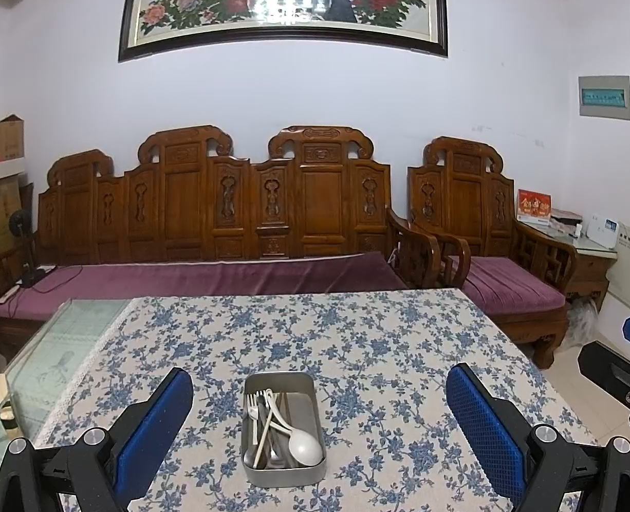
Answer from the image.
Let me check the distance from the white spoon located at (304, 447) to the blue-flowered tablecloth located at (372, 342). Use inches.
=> Best guess: 14.2 in.
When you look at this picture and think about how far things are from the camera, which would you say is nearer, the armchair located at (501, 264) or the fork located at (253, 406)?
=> Going with the fork.
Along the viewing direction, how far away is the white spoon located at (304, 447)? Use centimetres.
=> Roughly 40.4 cm.
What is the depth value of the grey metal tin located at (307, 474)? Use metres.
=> 0.358 m or so.
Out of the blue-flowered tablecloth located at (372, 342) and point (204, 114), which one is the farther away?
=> My answer is point (204, 114).
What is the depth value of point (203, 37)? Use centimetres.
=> About 129.1 cm from the camera.
